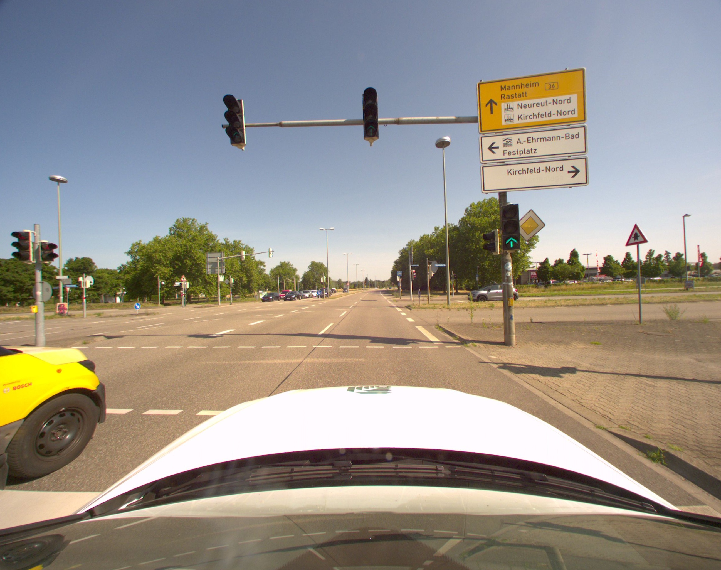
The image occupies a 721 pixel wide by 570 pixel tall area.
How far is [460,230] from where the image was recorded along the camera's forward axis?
160ft

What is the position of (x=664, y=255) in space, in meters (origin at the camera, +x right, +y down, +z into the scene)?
(73.72, -6.80, 66.49)

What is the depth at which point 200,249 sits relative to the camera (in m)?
51.4

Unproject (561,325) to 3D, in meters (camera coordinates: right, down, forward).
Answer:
(7.13, 1.50, 9.82)

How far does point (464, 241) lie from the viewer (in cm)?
4406

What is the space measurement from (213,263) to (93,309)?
58.7 feet

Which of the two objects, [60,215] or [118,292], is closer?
[60,215]

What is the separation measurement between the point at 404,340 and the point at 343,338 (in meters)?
1.90

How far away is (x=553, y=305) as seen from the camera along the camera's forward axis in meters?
17.1

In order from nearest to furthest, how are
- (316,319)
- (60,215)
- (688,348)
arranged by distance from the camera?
(688,348) < (316,319) < (60,215)

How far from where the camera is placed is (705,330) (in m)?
7.95

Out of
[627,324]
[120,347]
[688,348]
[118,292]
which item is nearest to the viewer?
[688,348]

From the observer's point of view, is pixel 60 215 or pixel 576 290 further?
pixel 576 290

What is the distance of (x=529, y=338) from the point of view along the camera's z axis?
24.3ft

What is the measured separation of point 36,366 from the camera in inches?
88.0

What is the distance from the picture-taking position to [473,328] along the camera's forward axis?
9303 millimetres

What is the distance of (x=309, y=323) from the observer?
1212 cm

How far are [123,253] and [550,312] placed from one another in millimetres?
74812

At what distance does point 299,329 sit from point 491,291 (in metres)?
18.3

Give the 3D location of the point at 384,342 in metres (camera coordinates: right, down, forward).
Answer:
(0.53, 1.65, 7.66)

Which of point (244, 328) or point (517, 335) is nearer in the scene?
point (517, 335)

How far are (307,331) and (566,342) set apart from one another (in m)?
7.77

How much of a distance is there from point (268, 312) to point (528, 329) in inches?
589
